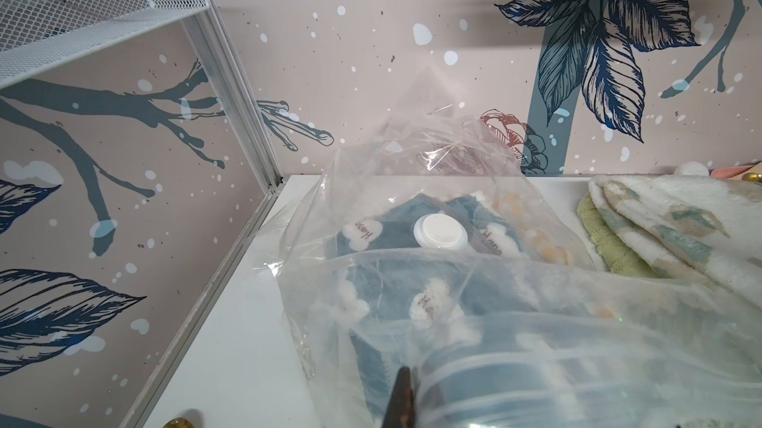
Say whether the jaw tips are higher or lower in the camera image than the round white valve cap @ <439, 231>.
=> The jaw tips are lower in the camera image.
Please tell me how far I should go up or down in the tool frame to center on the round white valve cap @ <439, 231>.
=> The gripper should go 10.2 cm down.
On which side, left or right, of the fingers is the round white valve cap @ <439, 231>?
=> I'd say right.
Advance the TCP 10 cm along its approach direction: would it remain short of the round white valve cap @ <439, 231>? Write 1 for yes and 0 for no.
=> 1
